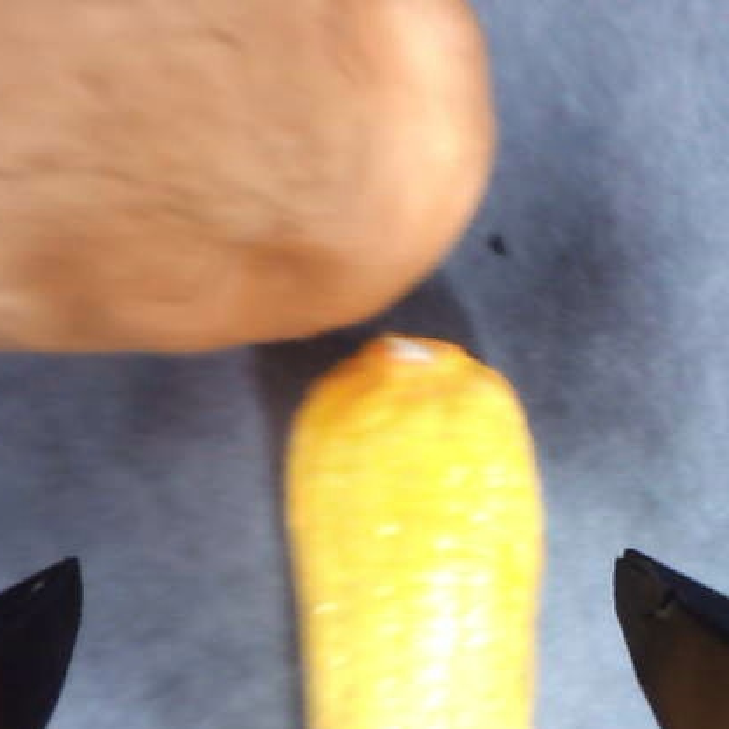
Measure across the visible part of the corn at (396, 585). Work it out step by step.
Physical size: about 4.1 cm
Endpoints: (293, 585), (539, 585)
Size in the image = 539 - 293 = 246 px
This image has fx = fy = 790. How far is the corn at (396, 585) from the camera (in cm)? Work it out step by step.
Depth = focal length * physical size / size in the image = 790 * 4.1 / 246 = 13.2 cm
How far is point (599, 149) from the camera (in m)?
0.154
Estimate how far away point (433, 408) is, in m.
0.120
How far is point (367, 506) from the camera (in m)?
0.120
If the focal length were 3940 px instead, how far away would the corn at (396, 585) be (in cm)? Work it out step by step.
Depth = focal length * physical size / size in the image = 3940 * 4.1 / 246 = 65.7 cm
